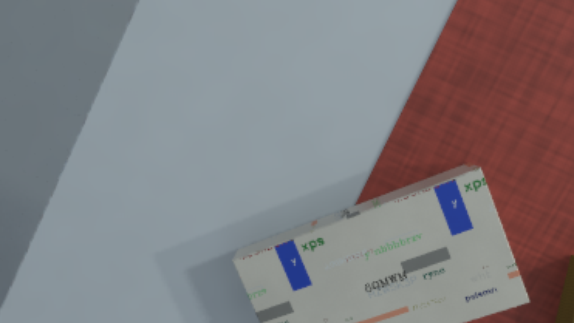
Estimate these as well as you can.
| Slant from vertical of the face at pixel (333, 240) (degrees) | 90° |
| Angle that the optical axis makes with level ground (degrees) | 81° |
